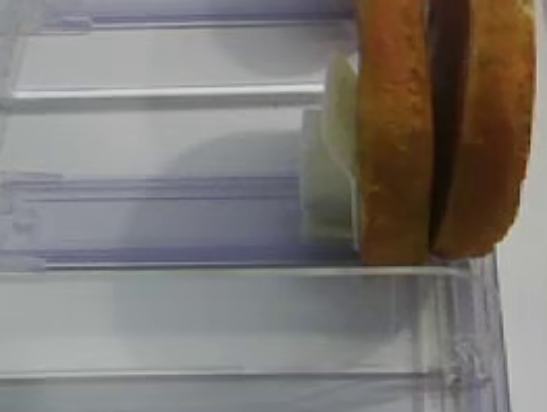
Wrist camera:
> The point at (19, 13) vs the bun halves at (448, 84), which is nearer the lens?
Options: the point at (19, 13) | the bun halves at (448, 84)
the bun halves at (448, 84)
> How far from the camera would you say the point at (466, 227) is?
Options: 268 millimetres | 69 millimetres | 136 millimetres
268 millimetres
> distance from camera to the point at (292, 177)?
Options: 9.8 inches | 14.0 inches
14.0 inches
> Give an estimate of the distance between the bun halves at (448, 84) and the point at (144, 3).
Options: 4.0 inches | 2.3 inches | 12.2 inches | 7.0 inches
7.0 inches
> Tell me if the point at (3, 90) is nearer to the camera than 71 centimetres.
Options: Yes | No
Yes
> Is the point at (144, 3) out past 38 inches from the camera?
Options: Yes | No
No
